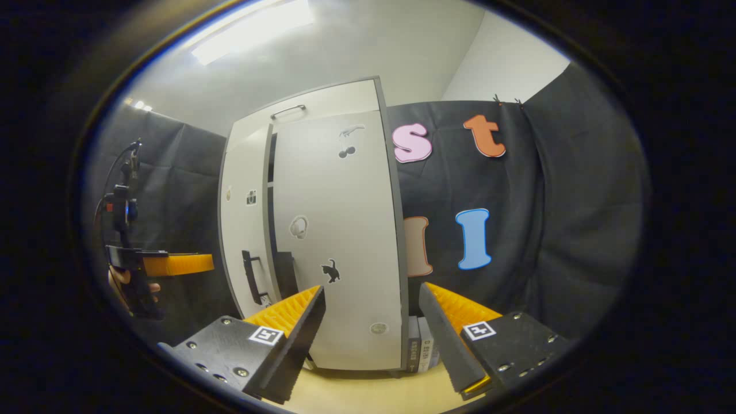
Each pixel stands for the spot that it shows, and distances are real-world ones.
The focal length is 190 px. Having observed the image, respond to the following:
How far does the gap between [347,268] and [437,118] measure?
3.030ft

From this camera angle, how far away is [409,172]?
83.5 cm

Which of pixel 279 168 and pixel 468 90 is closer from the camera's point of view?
pixel 279 168

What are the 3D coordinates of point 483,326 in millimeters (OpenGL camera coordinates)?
(58, -66, -62)

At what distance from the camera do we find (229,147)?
46.3 cm

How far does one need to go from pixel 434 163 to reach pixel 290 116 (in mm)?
658

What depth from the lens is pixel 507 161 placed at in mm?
683

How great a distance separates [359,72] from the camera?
1.461m

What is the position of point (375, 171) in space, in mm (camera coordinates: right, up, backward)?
(14, 98, -382)

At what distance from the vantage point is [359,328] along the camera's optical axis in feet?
1.205

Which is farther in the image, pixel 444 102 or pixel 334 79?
pixel 334 79

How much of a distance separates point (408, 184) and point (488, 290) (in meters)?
0.711

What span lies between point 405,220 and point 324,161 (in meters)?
0.530

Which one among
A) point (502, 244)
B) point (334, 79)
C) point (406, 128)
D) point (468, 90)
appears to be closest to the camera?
point (502, 244)

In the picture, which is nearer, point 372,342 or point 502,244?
point 372,342

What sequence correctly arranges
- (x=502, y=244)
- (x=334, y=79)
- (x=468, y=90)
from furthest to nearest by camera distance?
(x=334, y=79) > (x=468, y=90) > (x=502, y=244)

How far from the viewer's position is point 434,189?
79.6 centimetres

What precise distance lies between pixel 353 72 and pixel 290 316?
88.03 inches

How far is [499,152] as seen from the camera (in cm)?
69.8

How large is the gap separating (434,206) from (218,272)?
1349 millimetres

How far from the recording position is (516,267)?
0.641m

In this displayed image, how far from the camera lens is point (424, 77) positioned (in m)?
1.589

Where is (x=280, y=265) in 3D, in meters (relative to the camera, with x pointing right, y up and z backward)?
(-0.218, -0.150, -0.399)
